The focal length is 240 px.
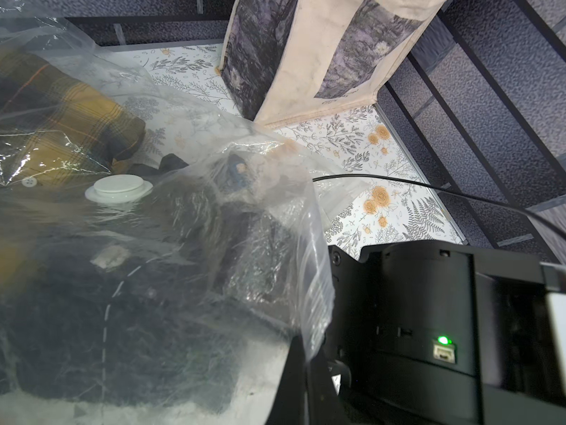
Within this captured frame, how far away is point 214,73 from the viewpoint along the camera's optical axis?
49.0 cm

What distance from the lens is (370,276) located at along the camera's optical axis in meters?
0.129

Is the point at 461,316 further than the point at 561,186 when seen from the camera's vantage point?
No

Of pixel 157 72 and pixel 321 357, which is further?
pixel 157 72

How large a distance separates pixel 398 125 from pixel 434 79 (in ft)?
0.427

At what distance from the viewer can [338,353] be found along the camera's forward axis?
10.6 cm

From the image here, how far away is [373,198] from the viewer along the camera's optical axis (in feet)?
1.604

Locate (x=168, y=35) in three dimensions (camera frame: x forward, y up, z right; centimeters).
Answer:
(50.1, 33.7, -23.0)

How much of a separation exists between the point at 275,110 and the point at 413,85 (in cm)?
38.6

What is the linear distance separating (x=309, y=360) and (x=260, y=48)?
440mm

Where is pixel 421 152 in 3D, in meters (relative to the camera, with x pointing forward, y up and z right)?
(0.603, 0.150, 0.369)

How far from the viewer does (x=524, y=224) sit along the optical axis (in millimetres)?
465

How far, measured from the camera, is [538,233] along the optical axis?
0.451 m

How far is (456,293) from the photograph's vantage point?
0.318 ft

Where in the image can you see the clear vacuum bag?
[252, 154]

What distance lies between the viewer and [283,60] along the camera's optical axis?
356 mm

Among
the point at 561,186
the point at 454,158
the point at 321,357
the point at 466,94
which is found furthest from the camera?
the point at 454,158

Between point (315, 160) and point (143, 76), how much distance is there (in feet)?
1.118
